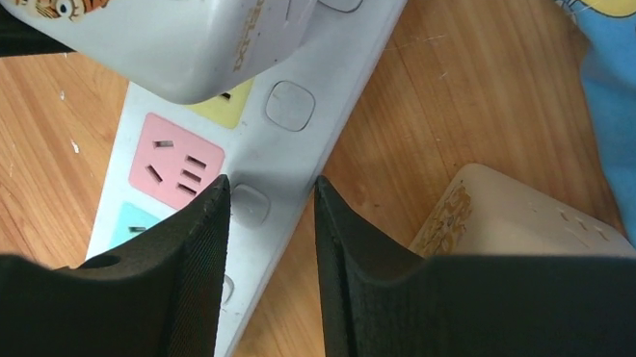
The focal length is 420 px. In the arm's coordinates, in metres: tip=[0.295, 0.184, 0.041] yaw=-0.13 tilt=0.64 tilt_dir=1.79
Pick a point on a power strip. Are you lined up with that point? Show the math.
Power strip: at (258, 136)
Spot straight below the gripper: (273, 183)
Offset right in the picture ≈ -0.003 m
Offset up in the picture ≈ 0.019 m
Picture right, in the arm's axes = (cos(yaw), sin(yaw)) = (cos(-0.13), sin(-0.13)) = (0.992, -0.130)
Picture up, in the arm's axes = (-sin(yaw), cos(yaw)) = (0.130, 0.992)
Move = offset right × picture right + offset up × picture up = -0.003 × (0.992, -0.130) + 0.019 × (0.130, 0.992) = (-0.001, 0.019) m
Target = tip + move = (0.295, 0.184) + (-0.001, 0.019) = (0.294, 0.203) m
Length of the move = √((-0.001)² + 0.019²) = 0.019 m
Lined up (within 0.02 m)? 0.019 < 0.02, so yes
